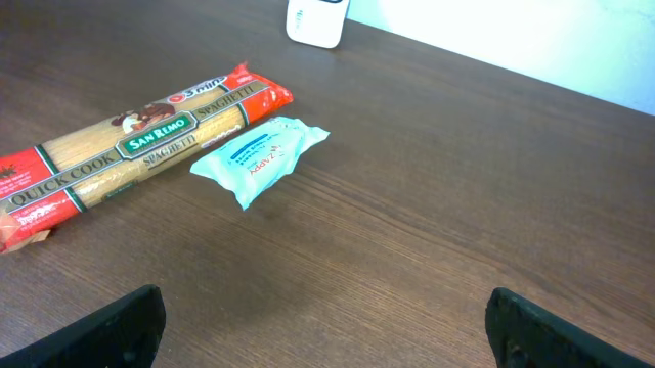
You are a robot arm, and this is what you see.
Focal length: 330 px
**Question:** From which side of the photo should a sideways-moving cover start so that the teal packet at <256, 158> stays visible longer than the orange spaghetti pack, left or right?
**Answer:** left

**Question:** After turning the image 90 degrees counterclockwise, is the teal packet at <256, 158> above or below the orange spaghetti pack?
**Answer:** above

